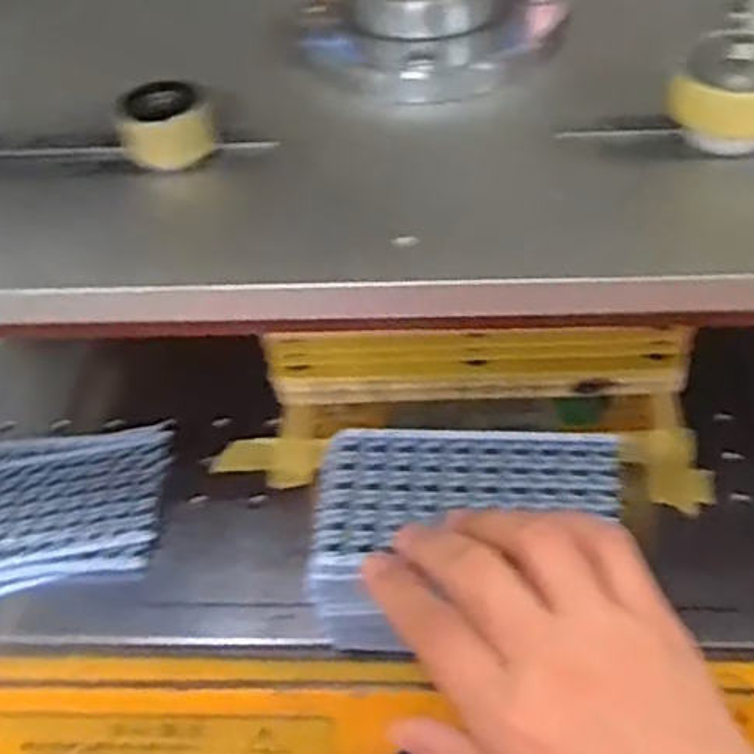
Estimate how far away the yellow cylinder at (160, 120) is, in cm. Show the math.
Endpoints: (114, 125), (217, 125)
Actual span ≈ 4.3 cm
Apparent span = 217 - 114 = 103 px
Focal length ≈ 900 px
Distance from the camera = focal length · actual span / apparent span = 900 · 4.3 / 103 = 37.6 cm
